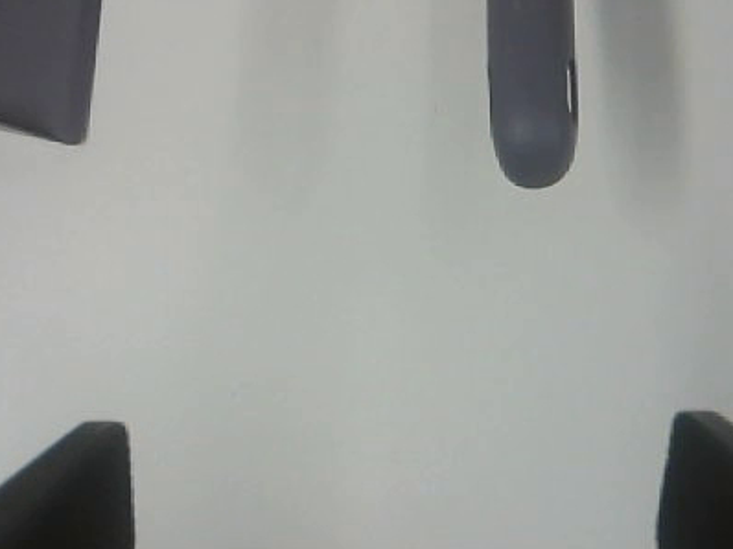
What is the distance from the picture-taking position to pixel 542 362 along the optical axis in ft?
1.337

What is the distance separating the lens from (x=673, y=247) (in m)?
0.397

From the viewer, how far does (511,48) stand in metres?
0.292

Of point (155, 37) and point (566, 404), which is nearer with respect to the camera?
point (566, 404)

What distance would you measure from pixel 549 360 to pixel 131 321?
0.207 meters

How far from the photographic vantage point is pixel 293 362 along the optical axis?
439mm

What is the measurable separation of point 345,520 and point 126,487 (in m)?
0.319

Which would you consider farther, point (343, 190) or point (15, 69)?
point (15, 69)

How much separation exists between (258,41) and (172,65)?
0.158 feet

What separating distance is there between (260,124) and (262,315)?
0.314 feet

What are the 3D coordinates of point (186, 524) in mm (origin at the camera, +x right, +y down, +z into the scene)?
(-85, 118, 445)

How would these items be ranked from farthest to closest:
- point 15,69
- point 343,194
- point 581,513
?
point 15,69, point 343,194, point 581,513

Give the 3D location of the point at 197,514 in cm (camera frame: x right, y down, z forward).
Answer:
(-8.0, 11.4, 44.4)

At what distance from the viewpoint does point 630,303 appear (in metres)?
0.400

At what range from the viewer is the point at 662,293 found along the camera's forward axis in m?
0.397

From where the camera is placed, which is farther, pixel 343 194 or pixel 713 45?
pixel 343 194

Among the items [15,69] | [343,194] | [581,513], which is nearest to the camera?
[581,513]

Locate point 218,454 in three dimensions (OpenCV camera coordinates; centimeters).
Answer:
(-7.0, 8.5, 44.5)

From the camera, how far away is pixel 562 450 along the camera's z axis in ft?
1.316

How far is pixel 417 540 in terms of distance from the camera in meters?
0.414

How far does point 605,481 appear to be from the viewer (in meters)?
0.395

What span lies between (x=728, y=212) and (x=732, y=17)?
0.087m
